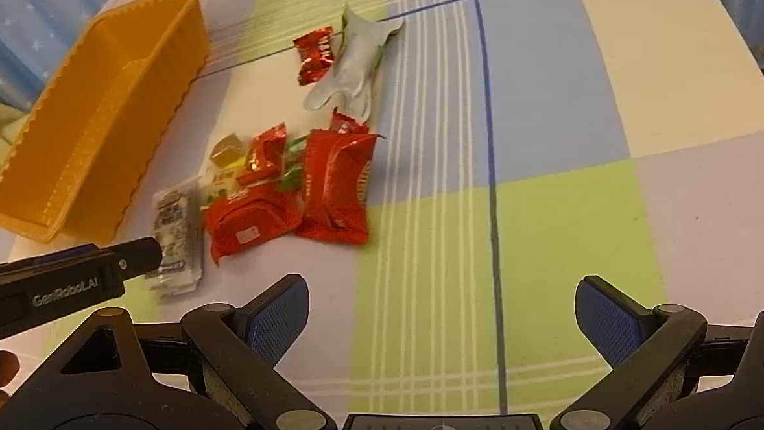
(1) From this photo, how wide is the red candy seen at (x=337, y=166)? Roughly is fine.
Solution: About 0.04 m.
